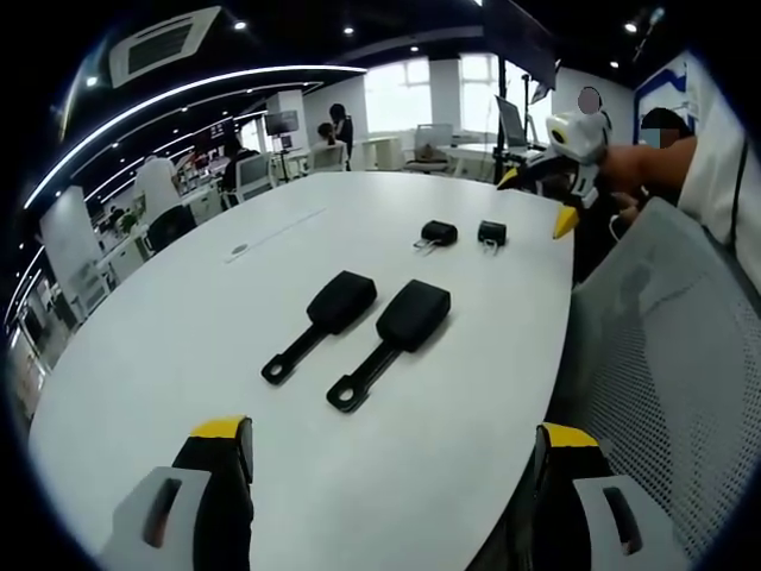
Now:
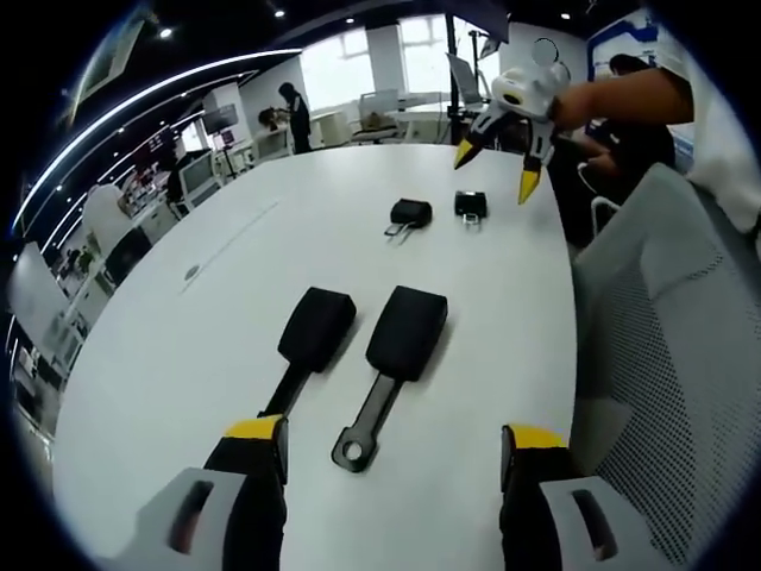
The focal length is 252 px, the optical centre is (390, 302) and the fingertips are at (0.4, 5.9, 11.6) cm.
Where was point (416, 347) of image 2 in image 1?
[418, 326]
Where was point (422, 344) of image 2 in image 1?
[424, 324]
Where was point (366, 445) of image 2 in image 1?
[359, 392]
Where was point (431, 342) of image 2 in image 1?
[432, 325]
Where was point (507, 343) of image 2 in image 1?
[498, 339]
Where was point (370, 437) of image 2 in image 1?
[363, 386]
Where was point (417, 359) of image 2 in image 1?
[417, 336]
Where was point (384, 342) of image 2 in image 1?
[392, 317]
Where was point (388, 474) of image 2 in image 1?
[370, 418]
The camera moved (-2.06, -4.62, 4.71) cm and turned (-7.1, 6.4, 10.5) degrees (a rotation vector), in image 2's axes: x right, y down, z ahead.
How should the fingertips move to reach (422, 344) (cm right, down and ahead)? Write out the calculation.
Match in image 1: (424, 324)
Lens distortion: small
Corrected for the turn = (424, 324) rotated by (7.1, -6.4, -10.5) degrees = (396, 289)
Shift in y = 289 − 344 = -55 px
Pixels from centre = 289 − 302 = -13 px
Depth = (focal length × move down − pixels from centre × move ahead) / shift = (252 × (-4.62) − (-13) × 4.71) / (-55) = (-1164.24 − (-61.23)) / (-55) = -1103.01 / (-55) = 20.1 cm
Right of the camera = (x − centre x) × depth / focal length = (422 − 390) × 20.1 / 252 = 2.6 cm
Down from the camera = (y − centre y) × depth / focal length = (344 − 302) × 20.1 / 252 = 3.4 cm
Offset = (right, down, depth) − fingertips = (2.6, 3.4, 20.1) − (0.4, 5.9, 11.6) = (2.2, -2.5, 8.5) cm
Between the fingers? no
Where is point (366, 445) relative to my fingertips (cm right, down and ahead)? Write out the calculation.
Match in image 1: (359, 392)
Lens distortion: too large to triangulate
Estimated depth ≈ 16.0 cm
Right of the camera ≈ -1.7 cm
Down from the camera ≈ 10.3 cm
Offset = (right, down, depth) − fingertips = (-1.7, 10.3, 16.0) − (0.4, 5.9, 11.6) = (-2.1, 4.4, 4.4) cm
Between the fingers? no
